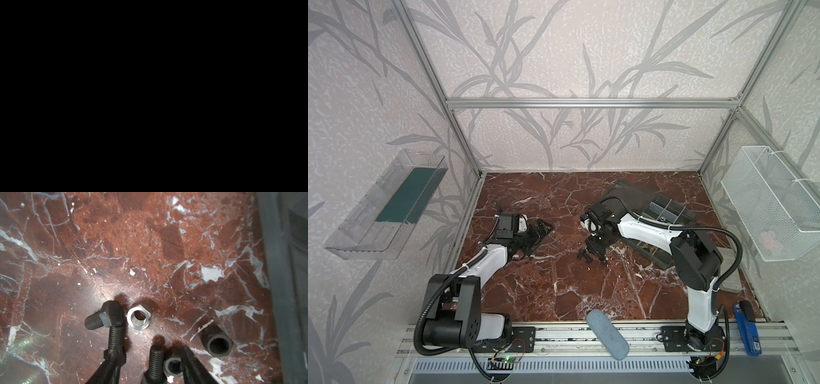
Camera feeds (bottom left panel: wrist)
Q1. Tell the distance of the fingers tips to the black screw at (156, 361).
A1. About 2.7 centimeters

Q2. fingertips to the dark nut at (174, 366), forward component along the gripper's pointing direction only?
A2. About 0.7 centimeters

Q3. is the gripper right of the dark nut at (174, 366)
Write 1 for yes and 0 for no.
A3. 0

